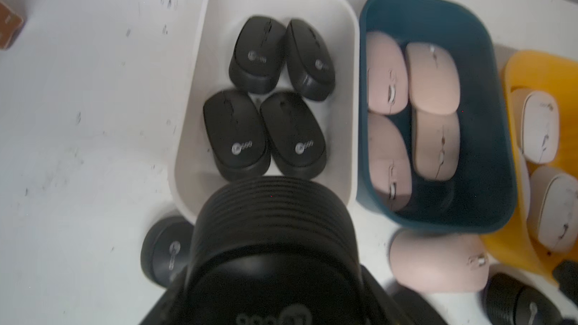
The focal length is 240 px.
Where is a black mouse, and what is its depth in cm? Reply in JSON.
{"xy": [295, 134], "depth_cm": 25.1}
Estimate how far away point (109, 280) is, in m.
0.224
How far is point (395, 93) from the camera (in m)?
0.285
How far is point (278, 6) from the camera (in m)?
0.282
